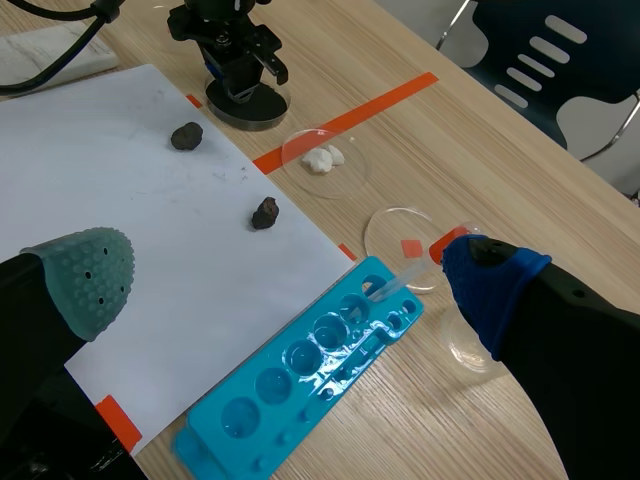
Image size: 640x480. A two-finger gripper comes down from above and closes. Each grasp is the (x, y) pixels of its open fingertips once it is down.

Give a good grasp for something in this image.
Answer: [[303, 177], [339, 145]]

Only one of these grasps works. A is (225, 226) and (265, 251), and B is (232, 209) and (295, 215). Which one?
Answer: B

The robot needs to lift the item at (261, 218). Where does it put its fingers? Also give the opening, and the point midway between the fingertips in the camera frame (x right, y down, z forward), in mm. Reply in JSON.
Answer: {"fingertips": [[248, 205], [284, 230]], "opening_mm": 39, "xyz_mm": [-51, -17, 336]}

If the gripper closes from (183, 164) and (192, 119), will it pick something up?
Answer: Yes

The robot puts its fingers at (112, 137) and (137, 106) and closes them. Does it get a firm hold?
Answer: No

